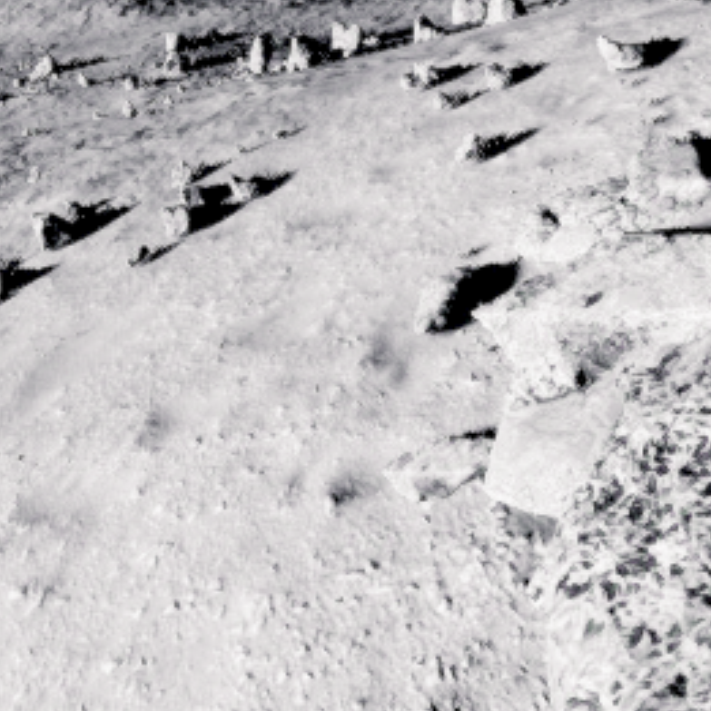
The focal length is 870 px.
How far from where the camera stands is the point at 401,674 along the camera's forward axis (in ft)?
13.3

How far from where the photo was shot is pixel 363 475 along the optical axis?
209 inches

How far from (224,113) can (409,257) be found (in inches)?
496

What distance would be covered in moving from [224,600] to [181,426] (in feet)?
6.99

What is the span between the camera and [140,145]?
1830 cm

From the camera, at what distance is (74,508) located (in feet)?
21.5

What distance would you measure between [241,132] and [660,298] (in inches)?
461

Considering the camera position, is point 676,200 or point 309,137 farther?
point 309,137

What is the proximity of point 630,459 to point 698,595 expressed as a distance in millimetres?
859

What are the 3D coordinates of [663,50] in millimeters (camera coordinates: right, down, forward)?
(3292, -3239, 9057)

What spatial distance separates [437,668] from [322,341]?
3465 mm

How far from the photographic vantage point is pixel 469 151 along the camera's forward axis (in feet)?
28.0

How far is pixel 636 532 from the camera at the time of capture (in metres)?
3.54

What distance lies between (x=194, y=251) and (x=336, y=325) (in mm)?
3711

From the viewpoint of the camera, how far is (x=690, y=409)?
3888mm

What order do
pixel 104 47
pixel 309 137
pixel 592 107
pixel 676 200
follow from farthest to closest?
pixel 104 47 → pixel 309 137 → pixel 592 107 → pixel 676 200

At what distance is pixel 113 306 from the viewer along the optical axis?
9.87 m

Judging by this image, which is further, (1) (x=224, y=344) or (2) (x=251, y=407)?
(1) (x=224, y=344)

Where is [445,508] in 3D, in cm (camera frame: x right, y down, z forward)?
(51, 84, 474)

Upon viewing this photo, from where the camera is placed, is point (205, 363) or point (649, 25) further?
point (649, 25)

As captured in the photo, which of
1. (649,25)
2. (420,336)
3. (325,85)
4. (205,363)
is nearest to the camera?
(420,336)

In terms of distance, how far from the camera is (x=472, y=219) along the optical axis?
7663 millimetres

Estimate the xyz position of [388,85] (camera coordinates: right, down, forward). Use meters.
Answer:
(0.56, -4.20, 13.72)
